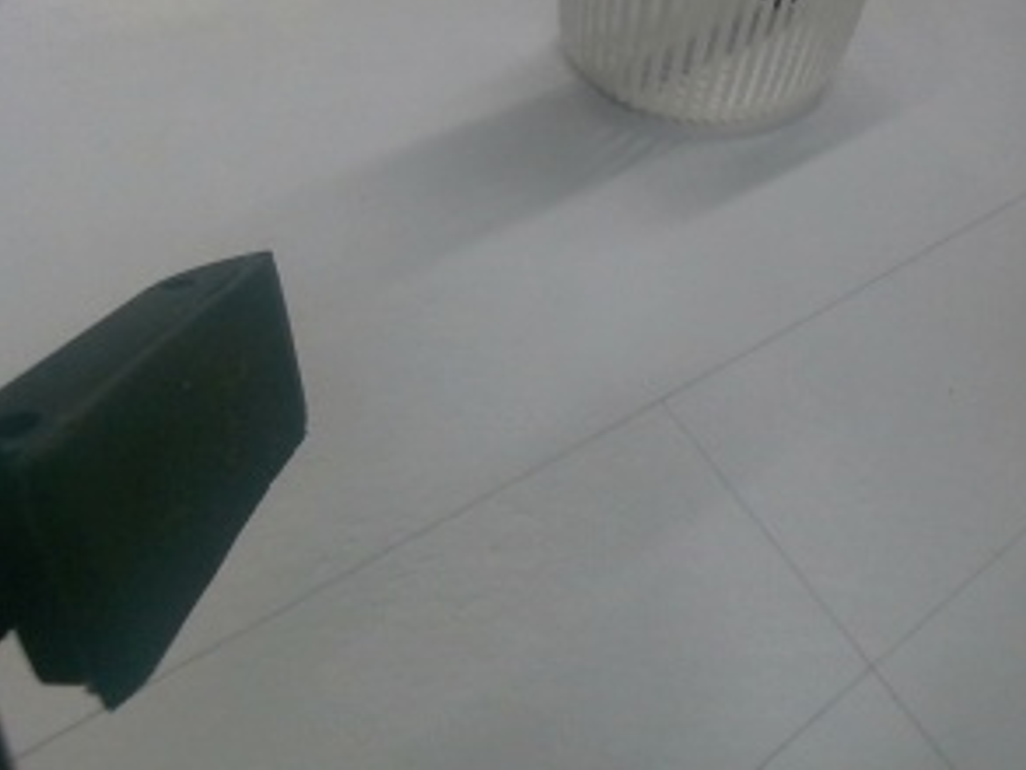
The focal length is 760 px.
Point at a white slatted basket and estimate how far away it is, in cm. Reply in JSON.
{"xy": [705, 12], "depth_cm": 25.9}
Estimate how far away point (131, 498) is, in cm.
6.1
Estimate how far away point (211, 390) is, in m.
0.07
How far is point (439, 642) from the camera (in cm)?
18.5
